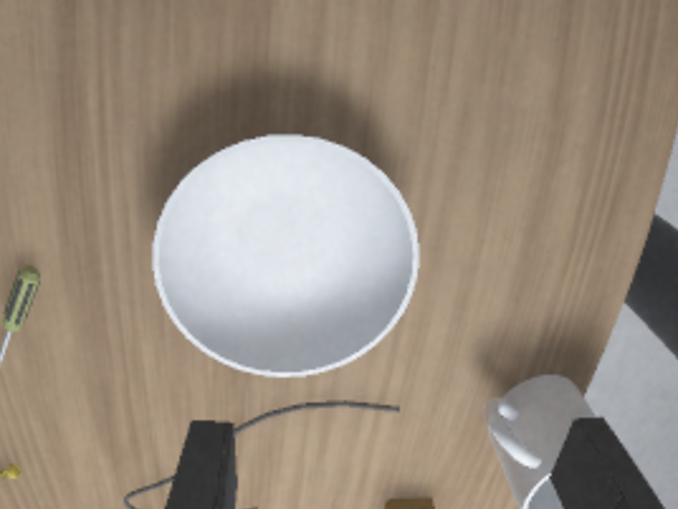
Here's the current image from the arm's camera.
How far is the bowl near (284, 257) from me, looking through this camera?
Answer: Estimated at 0.294 m.
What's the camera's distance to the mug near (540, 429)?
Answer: 0.314 m or so.
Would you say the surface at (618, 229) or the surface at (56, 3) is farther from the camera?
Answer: The surface at (618, 229) is more distant.
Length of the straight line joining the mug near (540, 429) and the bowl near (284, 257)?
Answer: About 0.194 m apart.
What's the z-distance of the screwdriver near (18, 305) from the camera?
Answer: It's about 0.275 m away.
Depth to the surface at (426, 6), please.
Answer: Its depth is about 0.251 m.
